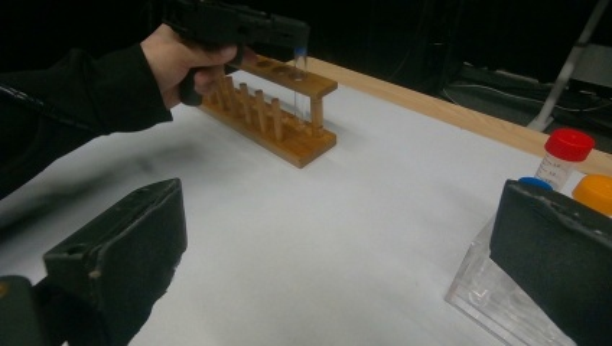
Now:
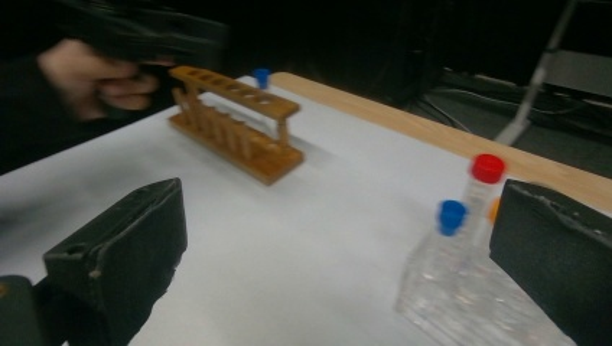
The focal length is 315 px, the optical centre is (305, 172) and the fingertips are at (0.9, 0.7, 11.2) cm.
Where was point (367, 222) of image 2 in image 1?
[408, 208]
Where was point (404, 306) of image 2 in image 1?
[456, 296]
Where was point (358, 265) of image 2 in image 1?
[402, 252]
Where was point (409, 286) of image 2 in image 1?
[467, 273]
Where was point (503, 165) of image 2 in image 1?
[591, 141]
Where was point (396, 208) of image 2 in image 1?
[438, 195]
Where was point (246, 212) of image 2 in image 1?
[277, 195]
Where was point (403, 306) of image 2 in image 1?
[455, 296]
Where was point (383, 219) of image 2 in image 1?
[425, 206]
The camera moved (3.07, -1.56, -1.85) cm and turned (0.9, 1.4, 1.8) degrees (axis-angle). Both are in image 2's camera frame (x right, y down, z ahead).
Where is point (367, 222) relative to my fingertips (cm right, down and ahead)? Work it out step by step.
In image 1: (408, 208)
Lens distortion: small
With the camera's turn undone = (408, 208) rotated by (-0.9, -1.4, -1.8) degrees = (401, 210)
Disparity in x = 401 - 367 = 34 px
Pixels from centre = 401 - 305 = 96 px
Depth = (focal length × move right - pixels from centre × move ahead) / disparity = (315 × 3.07 - 96 × (-1.85)) / 34 = (967.05 - (-177.6)) / 34 = 1144.65 / 34 = 33.7 cm
Right of the camera = (x - centre x) × depth / focal length = (367 - 305) × 33.7 / 315 = 6.6 cm
Down from the camera = (y - centre y) × depth / focal length = (222 - 172) × 33.7 / 315 = 5.3 cm
Offset = (right, down, depth) - fingertips = (6.6, 5.3, 33.7) - (0.9, 0.7, 11.2) = (5.7, 4.6, 22.5) cm
Would the fingertips close on that exact spot? no
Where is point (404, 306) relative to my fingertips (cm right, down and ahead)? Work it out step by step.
In image 1: (456, 296)
Lens distortion: small
With the camera's turn undone = (456, 296) rotated by (-0.9, -1.4, -1.8) degrees = (451, 296)
Disparity in x = 451 - 404 = 47 px
Pixels from centre = 451 - 305 = 146 px
Depth = (focal length × move right - pixels from centre × move ahead) / disparity = (315 × 3.07 - 146 × (-1.85)) / 47 = (967.05 - (-270.1)) / 47 = 1237.15 / 47 = 26.3 cm
Right of the camera = (x - centre x) × depth / focal length = (404 - 305) × 26.3 / 315 = 8.3 cm
Down from the camera = (y - centre y) × depth / focal length = (306 - 172) × 26.3 / 315 = 11.2 cm
Offset = (right, down, depth) - fingertips = (8.3, 11.2, 26.3) - (0.9, 0.7, 11.2) = (7.4, 10.5, 15.1) cm
Would the fingertips close on that exact spot? no
